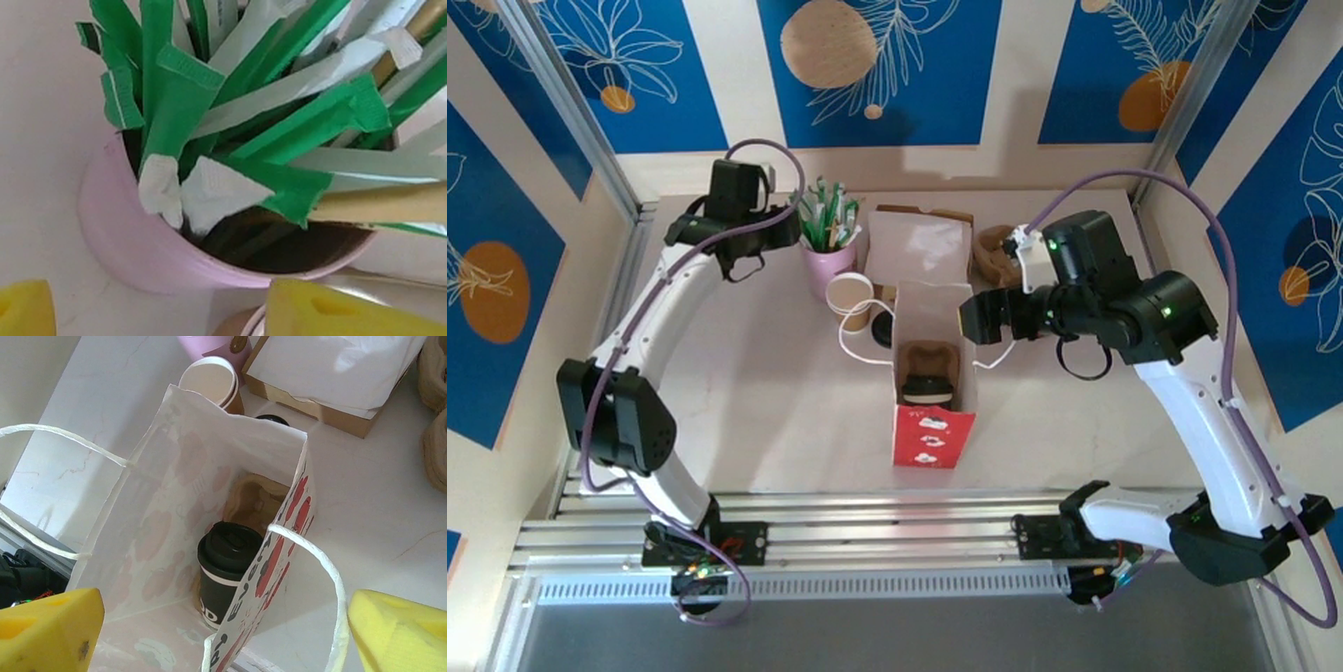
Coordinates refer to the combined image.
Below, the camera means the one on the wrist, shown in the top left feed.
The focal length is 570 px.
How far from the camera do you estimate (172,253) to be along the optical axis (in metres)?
0.20

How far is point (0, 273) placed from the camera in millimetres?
308

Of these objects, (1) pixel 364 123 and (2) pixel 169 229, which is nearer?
(1) pixel 364 123

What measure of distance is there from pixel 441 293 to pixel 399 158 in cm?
25.3

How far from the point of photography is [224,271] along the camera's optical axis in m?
0.19

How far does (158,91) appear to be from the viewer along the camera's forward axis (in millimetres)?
132

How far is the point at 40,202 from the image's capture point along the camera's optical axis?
0.32 metres

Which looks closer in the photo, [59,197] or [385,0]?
[385,0]

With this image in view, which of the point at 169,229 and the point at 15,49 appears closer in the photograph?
the point at 169,229

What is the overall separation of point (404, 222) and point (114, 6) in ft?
0.33

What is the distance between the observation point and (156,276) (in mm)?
263

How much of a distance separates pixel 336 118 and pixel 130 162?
0.07 meters

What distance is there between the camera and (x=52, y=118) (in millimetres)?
334

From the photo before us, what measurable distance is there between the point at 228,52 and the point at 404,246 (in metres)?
0.22

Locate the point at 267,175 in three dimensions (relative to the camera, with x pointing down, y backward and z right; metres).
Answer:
(0.002, -0.169, 0.012)

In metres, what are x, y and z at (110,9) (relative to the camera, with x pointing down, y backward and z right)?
(-0.040, -0.139, -0.029)

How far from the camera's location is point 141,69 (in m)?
0.14
